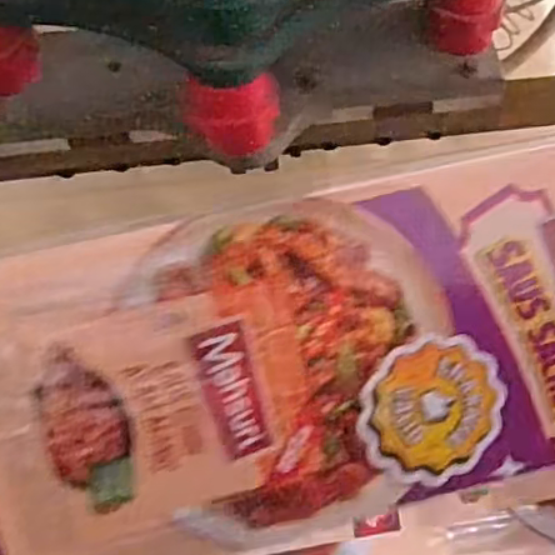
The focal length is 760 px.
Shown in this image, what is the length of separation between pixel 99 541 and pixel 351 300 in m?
0.120

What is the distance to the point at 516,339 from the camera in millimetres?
270

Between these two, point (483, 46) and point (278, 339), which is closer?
point (278, 339)

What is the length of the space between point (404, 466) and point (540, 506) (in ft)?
0.401

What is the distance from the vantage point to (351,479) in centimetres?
28.4

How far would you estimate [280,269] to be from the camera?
0.256 m

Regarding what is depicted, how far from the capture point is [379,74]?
0.356 metres

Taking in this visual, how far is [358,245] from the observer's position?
10.02 inches

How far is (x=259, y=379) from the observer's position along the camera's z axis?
10.57 inches

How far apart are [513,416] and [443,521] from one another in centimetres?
11.0

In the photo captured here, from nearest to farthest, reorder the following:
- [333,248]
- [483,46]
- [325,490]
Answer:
[333,248] < [325,490] < [483,46]

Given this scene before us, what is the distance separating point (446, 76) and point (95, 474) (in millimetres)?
233

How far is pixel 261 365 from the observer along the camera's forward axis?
0.876ft

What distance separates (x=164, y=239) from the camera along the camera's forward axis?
0.819 ft

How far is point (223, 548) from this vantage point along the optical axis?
0.939 ft

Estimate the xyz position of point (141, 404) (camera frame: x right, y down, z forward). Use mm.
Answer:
(-44, 41, 267)

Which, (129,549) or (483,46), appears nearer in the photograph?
(129,549)

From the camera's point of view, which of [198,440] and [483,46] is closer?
[198,440]

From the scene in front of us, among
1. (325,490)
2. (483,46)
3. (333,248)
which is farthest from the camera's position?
(483,46)

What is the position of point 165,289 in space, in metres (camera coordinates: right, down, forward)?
(-0.036, 0.003, 0.255)

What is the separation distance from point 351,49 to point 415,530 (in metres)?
0.227

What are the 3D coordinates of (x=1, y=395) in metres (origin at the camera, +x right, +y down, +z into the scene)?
(-0.087, 0.036, 0.262)

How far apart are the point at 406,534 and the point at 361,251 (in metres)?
0.175
